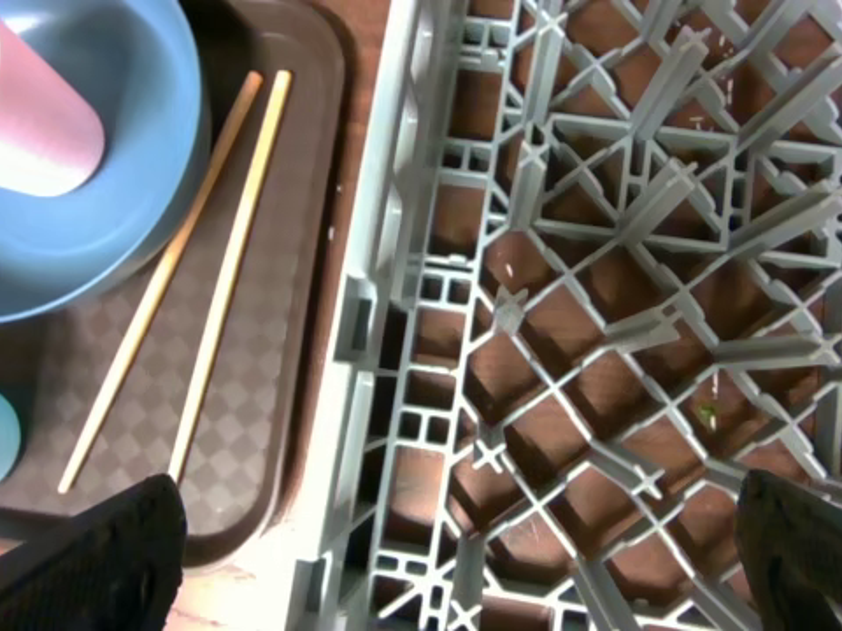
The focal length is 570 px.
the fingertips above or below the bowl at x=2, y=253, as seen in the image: below
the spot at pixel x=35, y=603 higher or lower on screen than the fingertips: lower
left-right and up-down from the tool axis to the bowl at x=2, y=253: left 24.2 centimetres; down 2.6 centimetres
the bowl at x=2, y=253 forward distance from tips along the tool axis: 21.7 centimetres
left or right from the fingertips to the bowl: left
